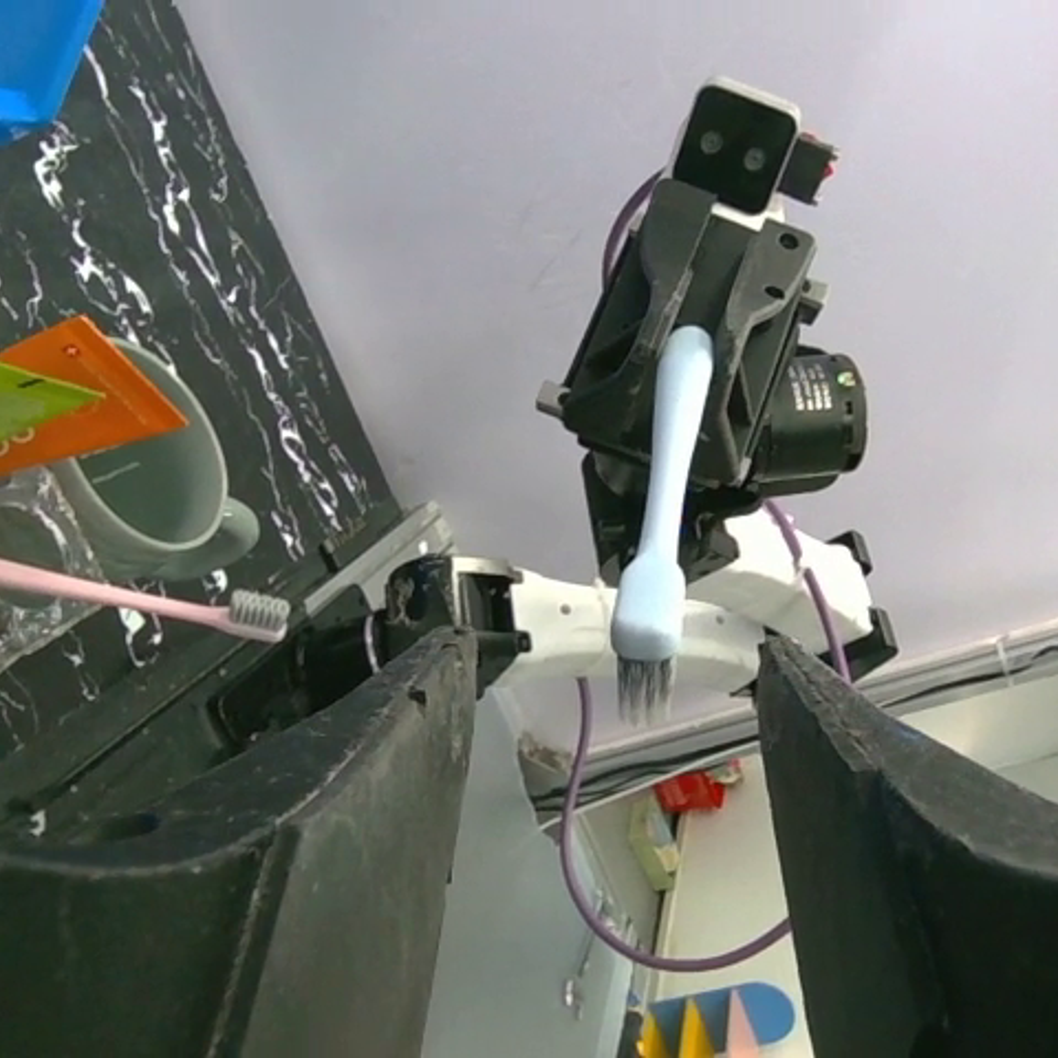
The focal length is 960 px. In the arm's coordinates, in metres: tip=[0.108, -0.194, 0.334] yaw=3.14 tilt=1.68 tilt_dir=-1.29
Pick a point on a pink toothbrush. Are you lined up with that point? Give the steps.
Pink toothbrush: pixel (250, 618)
Going straight down, the gripper lands: left of the image
Offset right in the image: about 0.055 m
Offset up in the image: about 0.152 m
Image right, in the arm's axes = (cos(yaw), sin(yaw)) = (cos(3.14), sin(3.14)) = (-1.000, 0.002)
Image up, in the arm's axes = (-sin(yaw), cos(yaw)) = (-0.002, -1.000)
Move = offset right * image right + offset up * image up = 0.055 * (-1.000, 0.002) + 0.152 * (-0.002, -1.000) = (-0.055, -0.152) m
Target = tip + move = (0.108, -0.194) + (-0.055, -0.152) = (0.053, -0.346) m
Distance to move = sqrt((-0.055)^2 + (-0.152)^2) = 0.162 m
Lined up (within 0.02 m)? 0.162 >= 0.02, so no
